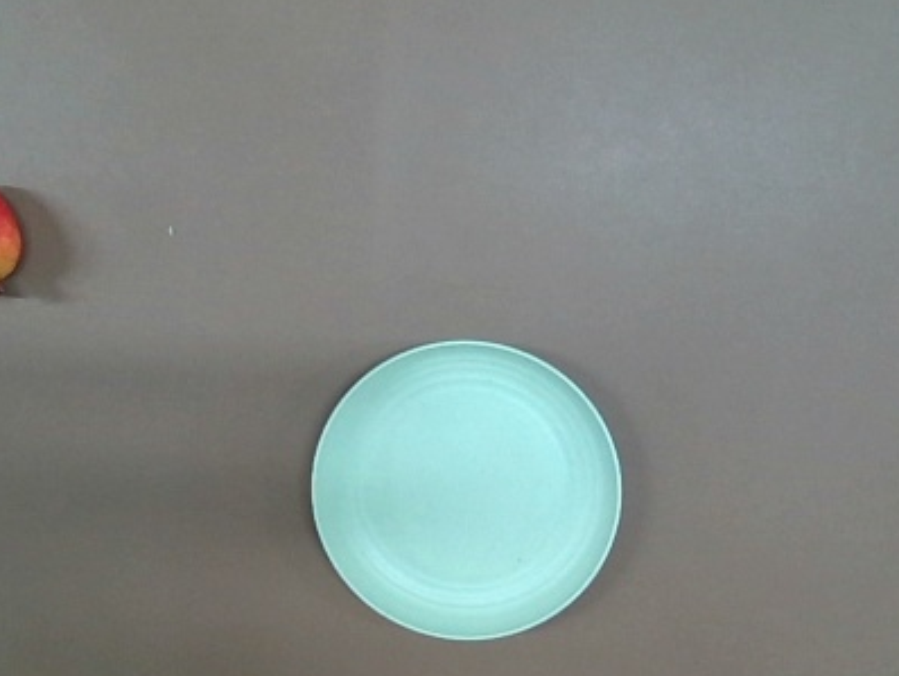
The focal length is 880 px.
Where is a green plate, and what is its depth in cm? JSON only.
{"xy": [466, 464], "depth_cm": 64.7}
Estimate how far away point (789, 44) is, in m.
0.585
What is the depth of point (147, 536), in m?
0.681
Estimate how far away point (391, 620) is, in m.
0.655
